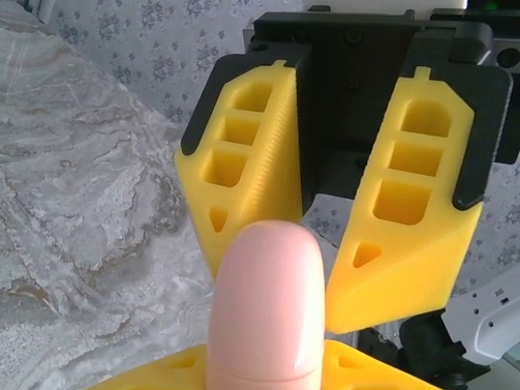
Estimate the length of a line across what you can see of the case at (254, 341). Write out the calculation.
True size ≈ 1.9 cm
Endpoints: (207, 341), (324, 341)
Size in pixels = 324 − 207 = 117 px
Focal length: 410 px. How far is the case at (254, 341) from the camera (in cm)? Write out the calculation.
Distance from the camera = focal length × true size ÷ size in pixels = 410 × 1.9 ÷ 117 = 6.7 cm
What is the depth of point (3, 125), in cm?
45.9
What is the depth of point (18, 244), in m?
0.377
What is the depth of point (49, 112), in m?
0.518
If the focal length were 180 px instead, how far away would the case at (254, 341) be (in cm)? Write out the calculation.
Distance from the camera = focal length × true size ÷ size in pixels = 180 × 1.9 ÷ 117 = 2.9 cm
